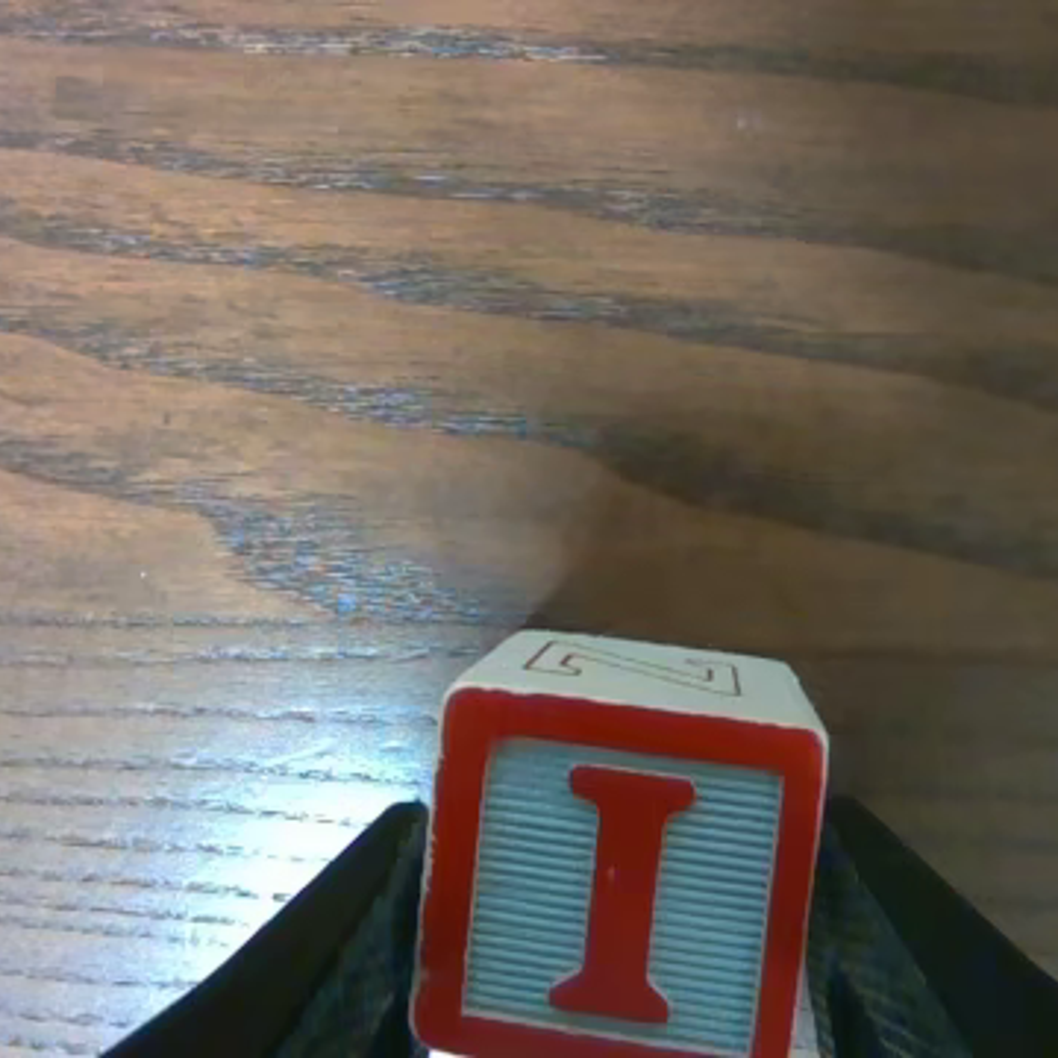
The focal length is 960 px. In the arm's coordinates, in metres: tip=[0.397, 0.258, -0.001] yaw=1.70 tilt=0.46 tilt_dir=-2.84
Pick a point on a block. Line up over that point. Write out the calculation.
Block: at (636, 750)
Going straight down, the gripper lands at: (608, 874)
Error right in the image ≈ 0.004 m
Error up in the image ≈ 0.018 m
Image right, in the arm's axes = (cos(yaw), sin(yaw)) = (cos(1.70), sin(1.70)) = (-0.129, 0.992)
Image up, in the arm's axes = (-sin(yaw), cos(yaw)) = (-0.992, -0.129)
Move = error right × image right + error up × image up = 0.004 × (-0.129, 0.992) + 0.018 × (-0.992, -0.129) = (-0.018, 0.002) m
New position = tip + move = (0.397, 0.258) + (-0.018, 0.002) = (0.379, 0.260) m
Length of the move = √((-0.018)² + 0.002²) = 0.018 m
Already lined up (within 0.02 m)? 0.018 < 0.02, so yes
